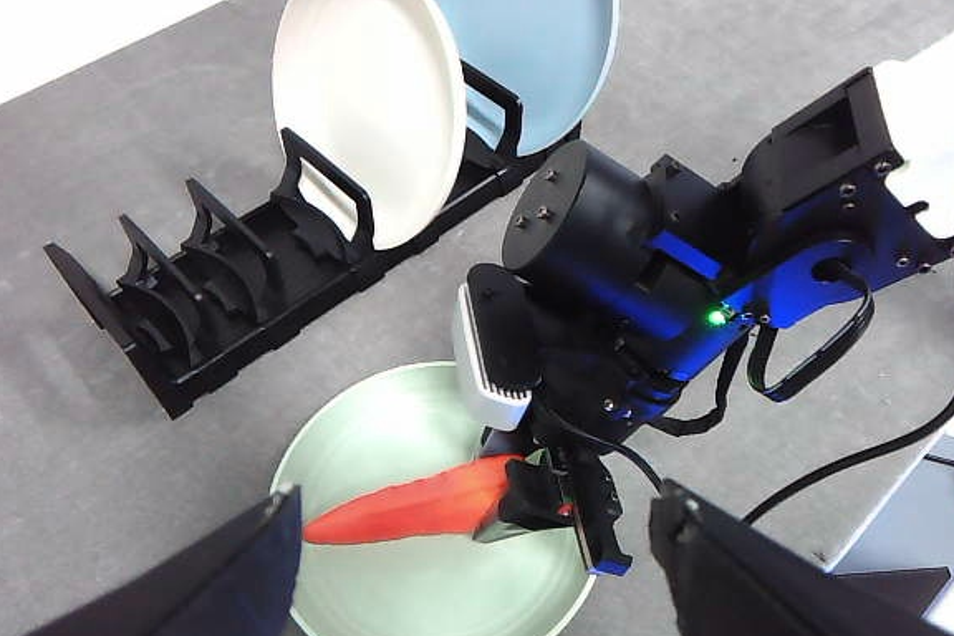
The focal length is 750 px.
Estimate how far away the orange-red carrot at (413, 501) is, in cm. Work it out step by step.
Physical size ≈ 2.9 cm
Edges: (407, 482), (423, 533)
Size in the image = √((423 − 407)² + (533 − 482)²) = 53 px
Depth = focal length × physical size ÷ size in the image = 750 × 2.9 ÷ 53 = 41.0 cm
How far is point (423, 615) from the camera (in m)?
0.426
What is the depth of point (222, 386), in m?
0.525
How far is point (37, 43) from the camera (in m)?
0.713
